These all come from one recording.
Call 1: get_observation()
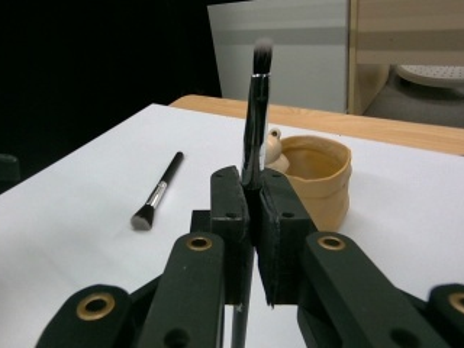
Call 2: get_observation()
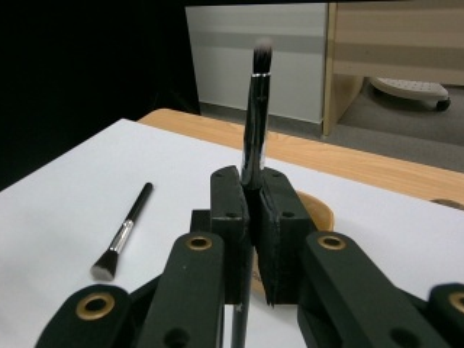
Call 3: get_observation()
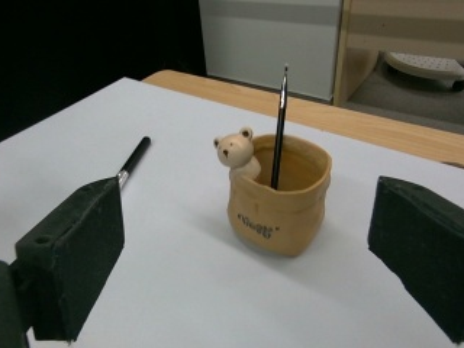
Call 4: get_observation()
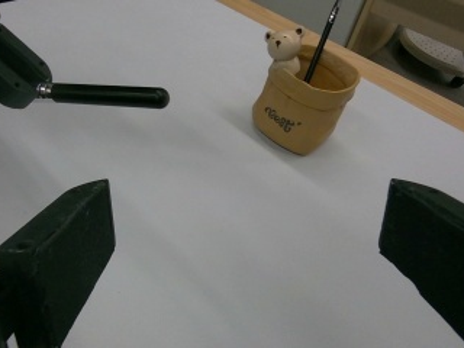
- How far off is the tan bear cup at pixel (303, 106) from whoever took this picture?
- approx. 27.2 cm
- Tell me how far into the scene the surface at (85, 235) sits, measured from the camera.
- approx. 7.6 cm
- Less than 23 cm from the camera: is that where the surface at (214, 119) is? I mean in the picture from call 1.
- nope
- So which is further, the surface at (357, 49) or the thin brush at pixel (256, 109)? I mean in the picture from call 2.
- the surface at (357, 49)
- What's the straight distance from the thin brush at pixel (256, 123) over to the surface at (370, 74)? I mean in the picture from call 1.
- approx. 174.3 cm
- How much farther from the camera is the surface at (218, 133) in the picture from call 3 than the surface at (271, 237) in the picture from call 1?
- 33.9 cm
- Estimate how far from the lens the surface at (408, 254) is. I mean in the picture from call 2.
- approx. 30.5 cm
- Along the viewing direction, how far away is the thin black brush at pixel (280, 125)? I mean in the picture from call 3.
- approx. 26.5 cm
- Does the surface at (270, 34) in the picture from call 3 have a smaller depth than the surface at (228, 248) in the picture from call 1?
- nope
